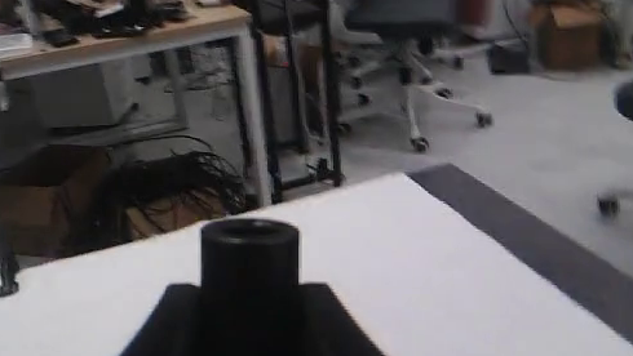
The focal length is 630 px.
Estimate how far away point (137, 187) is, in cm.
210.5
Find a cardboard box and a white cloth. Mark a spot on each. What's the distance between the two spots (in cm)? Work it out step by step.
Cardboard box: pixel (38, 199), depth ≈ 199.5 cm
White cloth: pixel (481, 330), depth ≈ 57.4 cm
Gap in the image plane ≈ 86.9 cm
Depth gap = 199.5 - 57.4 = 142.1 cm
Distance = sqrt(gap in the image plane^2 + depth gap^2) = sqrt(86.9^2 + 142.1^2) = 166.6 cm
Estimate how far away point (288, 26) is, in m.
2.161
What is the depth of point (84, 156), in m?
2.264
